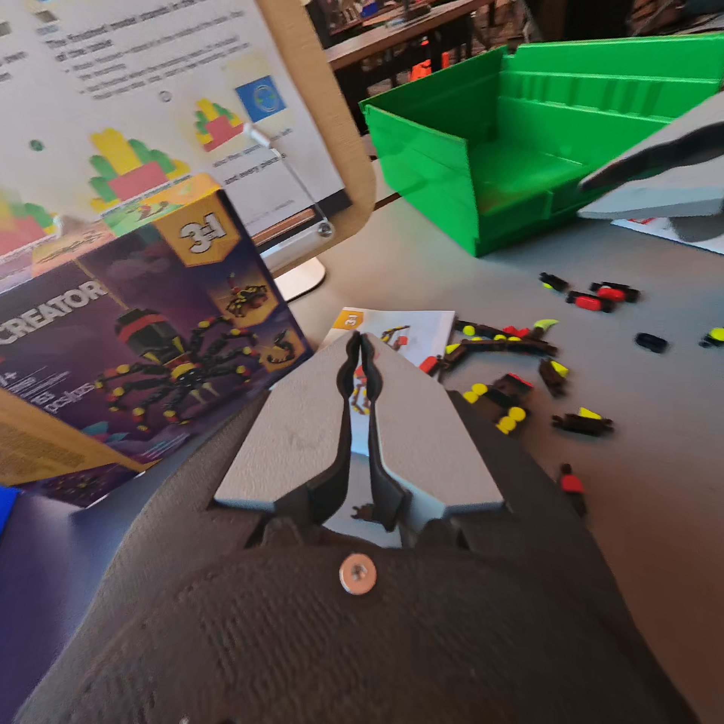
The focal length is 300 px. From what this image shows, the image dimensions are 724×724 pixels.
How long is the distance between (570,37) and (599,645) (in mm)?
829

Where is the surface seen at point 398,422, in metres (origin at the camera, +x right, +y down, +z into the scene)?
(0.010, 0.017, 0.084)

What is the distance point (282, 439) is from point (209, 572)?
0.033 metres

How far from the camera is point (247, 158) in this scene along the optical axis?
0.238m

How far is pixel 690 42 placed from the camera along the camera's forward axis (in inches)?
9.40

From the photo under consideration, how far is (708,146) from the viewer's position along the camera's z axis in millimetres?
168

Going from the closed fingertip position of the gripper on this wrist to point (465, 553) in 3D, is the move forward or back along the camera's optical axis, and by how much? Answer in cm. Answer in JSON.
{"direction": "back", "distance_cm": 10.0}

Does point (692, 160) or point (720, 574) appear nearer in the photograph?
point (720, 574)

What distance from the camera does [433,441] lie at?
3.09 inches

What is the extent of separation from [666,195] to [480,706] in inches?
9.30

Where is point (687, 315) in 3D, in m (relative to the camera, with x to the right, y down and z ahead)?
(0.213, -0.031, 0.199)

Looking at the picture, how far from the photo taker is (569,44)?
324 mm

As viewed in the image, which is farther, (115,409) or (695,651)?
(115,409)

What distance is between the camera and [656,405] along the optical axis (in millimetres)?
169

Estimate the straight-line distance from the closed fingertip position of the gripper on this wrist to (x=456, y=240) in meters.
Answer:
0.218

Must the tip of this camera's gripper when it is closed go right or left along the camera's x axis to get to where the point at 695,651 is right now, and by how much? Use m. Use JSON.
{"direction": "right", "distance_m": 0.122}

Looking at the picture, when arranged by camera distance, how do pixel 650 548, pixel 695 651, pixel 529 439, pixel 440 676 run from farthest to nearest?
1. pixel 529 439
2. pixel 650 548
3. pixel 695 651
4. pixel 440 676

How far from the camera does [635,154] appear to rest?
0.587 ft

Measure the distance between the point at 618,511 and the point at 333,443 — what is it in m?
0.152

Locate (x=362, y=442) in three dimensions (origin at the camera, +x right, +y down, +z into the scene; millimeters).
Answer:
(0, 51, 194)

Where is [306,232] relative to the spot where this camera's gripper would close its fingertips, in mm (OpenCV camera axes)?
(-45, -90, 93)

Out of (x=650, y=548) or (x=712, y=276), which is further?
(x=712, y=276)

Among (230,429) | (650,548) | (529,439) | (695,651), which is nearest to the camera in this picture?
(230,429)

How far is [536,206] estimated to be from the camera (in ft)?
0.833

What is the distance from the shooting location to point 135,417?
0.647 ft

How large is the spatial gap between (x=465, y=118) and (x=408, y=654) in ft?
1.912

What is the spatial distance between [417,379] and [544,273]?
21.2 centimetres
